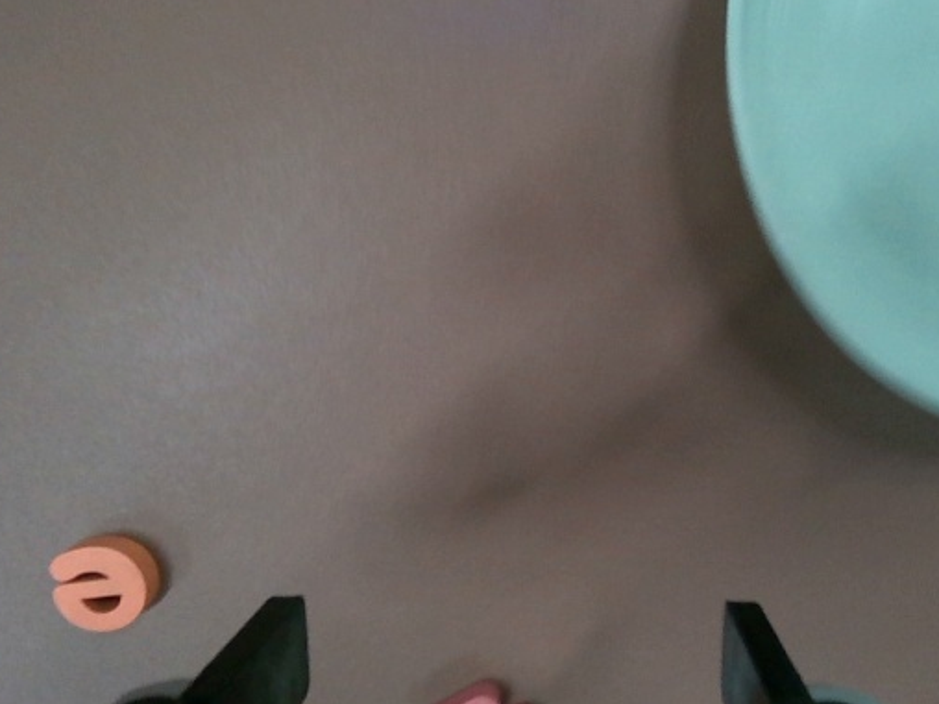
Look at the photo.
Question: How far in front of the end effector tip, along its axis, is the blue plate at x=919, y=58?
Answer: 38 mm

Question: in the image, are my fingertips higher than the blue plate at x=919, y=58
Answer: no

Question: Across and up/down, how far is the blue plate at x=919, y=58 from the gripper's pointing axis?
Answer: right 104 mm, up 135 mm

